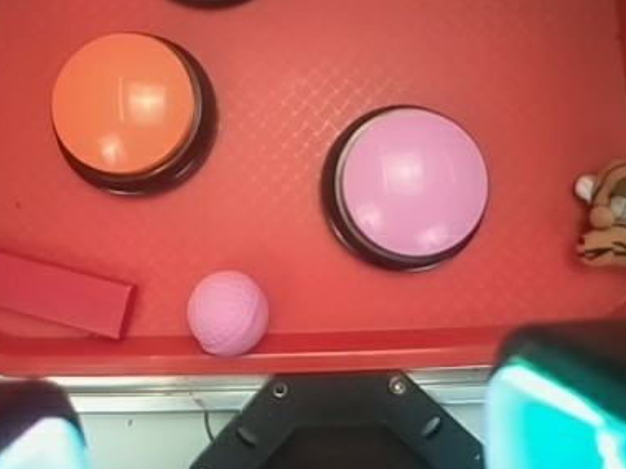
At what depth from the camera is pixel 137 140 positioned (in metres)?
0.255

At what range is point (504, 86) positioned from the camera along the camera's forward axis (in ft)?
0.984

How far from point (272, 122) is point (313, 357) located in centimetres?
12.6

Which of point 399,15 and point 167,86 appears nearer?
point 167,86

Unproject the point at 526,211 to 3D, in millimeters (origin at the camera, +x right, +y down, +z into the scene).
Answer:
(115, -12, 294)

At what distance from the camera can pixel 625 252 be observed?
0.892ft

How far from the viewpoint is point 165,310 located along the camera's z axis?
28.4 centimetres

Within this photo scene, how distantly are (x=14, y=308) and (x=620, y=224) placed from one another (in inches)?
12.21

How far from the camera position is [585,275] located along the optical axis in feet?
0.958

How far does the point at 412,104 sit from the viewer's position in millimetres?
296

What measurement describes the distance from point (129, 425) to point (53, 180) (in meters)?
0.137

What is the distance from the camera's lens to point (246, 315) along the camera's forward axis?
0.257 m

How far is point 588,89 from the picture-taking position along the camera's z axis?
0.990 ft

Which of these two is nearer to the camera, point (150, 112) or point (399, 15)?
point (150, 112)

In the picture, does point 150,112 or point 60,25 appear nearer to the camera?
point 150,112

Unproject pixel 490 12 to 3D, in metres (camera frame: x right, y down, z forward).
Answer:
(0.101, -0.126, 0.304)

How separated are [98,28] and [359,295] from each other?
8.08 inches

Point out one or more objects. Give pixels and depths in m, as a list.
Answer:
- pink button (411, 183): 0.259 m
- tray (542, 12): 0.306 m
